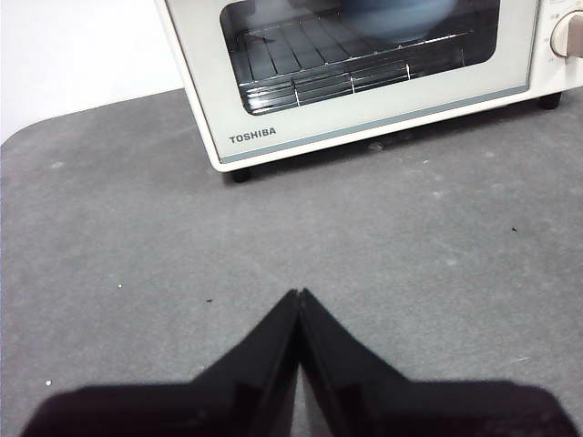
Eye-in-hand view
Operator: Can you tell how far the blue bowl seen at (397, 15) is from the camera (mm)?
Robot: Its depth is about 329 millimeters.
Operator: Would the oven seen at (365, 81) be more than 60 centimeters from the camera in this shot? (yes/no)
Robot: No.
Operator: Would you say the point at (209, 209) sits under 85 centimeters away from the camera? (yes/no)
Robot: Yes.
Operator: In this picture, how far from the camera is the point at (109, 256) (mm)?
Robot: Somewhere near 348 millimeters.
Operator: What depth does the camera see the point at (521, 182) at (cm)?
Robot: I'd say 32.8 centimeters.
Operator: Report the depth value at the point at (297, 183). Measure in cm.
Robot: Around 38.6 centimeters.
